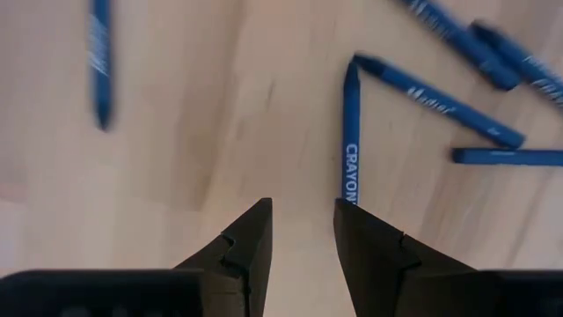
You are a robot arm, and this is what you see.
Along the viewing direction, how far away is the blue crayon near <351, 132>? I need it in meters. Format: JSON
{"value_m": 0.134}
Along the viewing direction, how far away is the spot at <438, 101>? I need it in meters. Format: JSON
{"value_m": 0.131}
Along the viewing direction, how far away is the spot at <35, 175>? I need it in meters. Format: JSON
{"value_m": 0.140}
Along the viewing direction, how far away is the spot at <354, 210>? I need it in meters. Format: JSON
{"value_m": 0.092}
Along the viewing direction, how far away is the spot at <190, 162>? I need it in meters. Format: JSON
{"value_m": 0.139}
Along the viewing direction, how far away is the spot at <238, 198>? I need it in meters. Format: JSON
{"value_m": 0.142}
